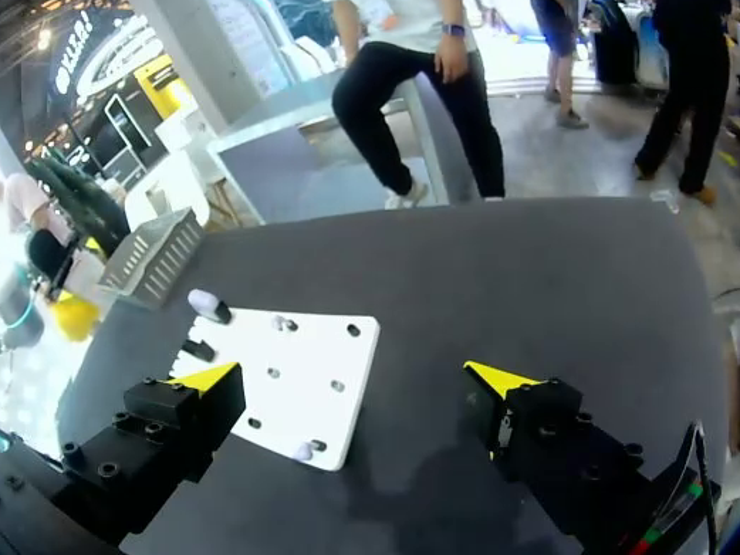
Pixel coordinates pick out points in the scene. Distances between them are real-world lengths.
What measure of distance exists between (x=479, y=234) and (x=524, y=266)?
0.072m

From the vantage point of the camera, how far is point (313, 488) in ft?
0.714

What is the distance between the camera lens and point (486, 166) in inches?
42.89

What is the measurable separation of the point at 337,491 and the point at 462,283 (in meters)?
0.237

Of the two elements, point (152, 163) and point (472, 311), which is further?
point (152, 163)

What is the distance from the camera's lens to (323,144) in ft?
8.010

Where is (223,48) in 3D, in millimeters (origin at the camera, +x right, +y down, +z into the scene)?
(-1262, -1953, 1795)

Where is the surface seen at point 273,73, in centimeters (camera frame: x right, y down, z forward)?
(-96.4, -202.9, 237.8)

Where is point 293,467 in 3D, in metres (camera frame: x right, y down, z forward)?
(-0.071, 0.181, 0.237)

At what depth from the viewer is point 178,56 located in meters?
1.475

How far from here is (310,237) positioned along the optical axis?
0.453m

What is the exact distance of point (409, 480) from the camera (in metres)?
0.200

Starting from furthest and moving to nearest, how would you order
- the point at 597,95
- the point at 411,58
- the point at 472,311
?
the point at 597,95, the point at 411,58, the point at 472,311

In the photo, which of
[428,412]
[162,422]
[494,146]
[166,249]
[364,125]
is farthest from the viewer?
[494,146]

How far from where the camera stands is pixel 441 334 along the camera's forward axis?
27.7cm

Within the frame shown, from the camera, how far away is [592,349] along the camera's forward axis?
0.663 ft

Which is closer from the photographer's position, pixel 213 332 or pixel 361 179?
pixel 213 332

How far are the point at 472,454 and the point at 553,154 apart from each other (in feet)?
5.714

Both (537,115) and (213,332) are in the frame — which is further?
(537,115)

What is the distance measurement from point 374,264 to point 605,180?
58.78 inches

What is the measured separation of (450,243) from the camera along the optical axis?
1.124 ft

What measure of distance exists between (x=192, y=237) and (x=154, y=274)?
12.5cm

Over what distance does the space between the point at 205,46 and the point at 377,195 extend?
197.2 cm
